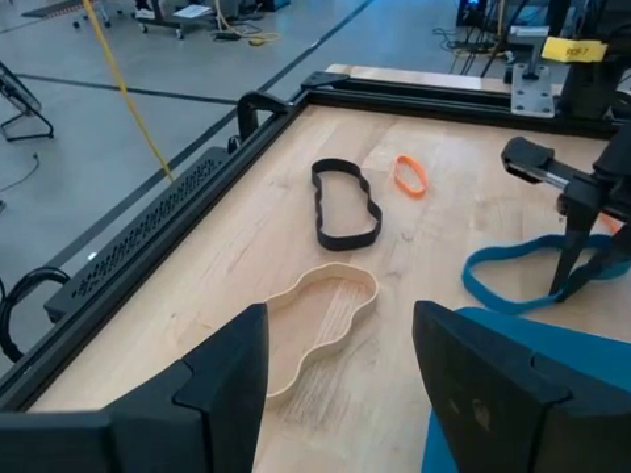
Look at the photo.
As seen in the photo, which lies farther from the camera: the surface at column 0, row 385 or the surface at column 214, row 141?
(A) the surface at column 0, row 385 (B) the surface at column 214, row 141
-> B
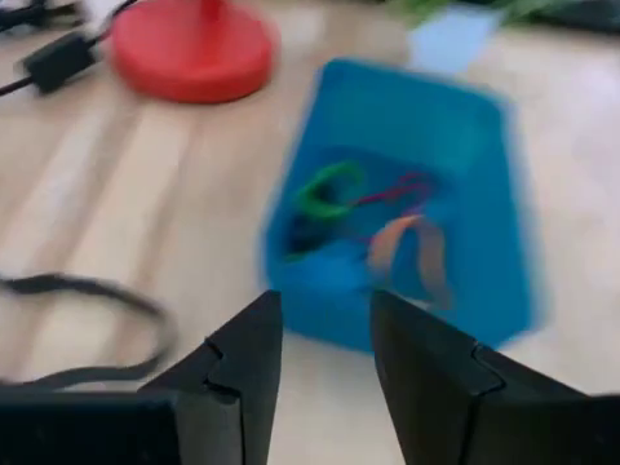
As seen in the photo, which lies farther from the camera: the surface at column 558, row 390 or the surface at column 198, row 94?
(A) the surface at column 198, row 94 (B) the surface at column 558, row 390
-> A
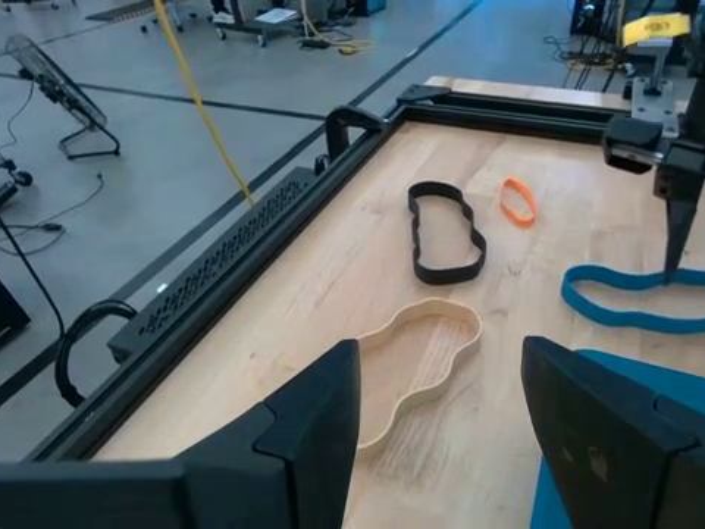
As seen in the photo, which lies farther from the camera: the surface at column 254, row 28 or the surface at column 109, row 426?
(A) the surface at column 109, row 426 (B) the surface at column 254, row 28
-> B
